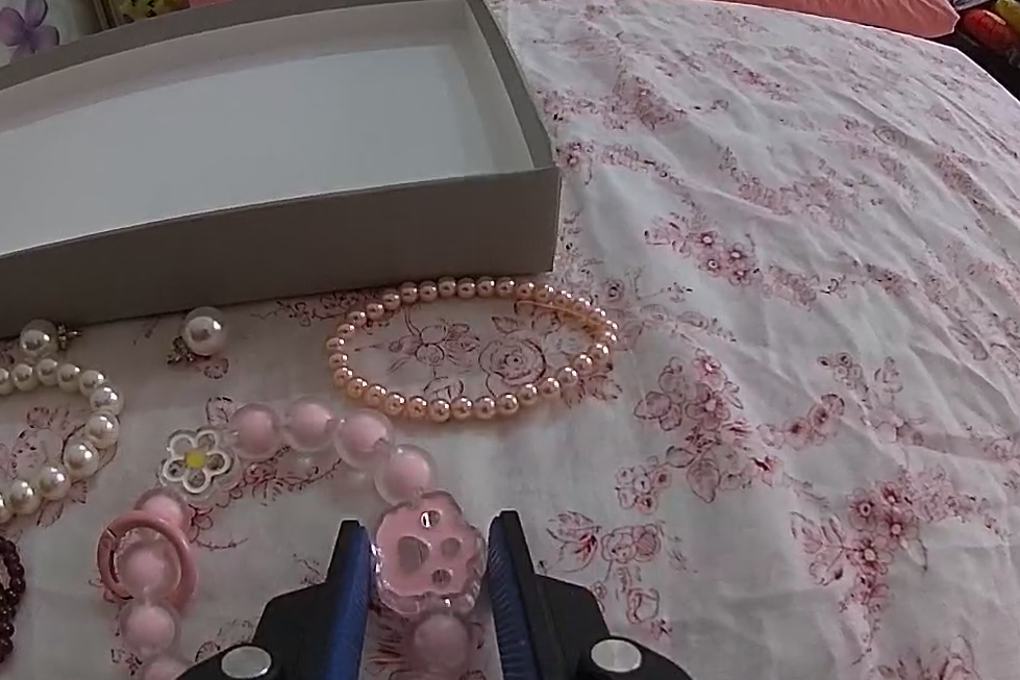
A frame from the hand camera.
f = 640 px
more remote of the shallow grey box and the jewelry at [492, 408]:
the shallow grey box
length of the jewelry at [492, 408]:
7.4 centimeters
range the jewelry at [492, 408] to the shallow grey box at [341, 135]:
14.2 centimeters
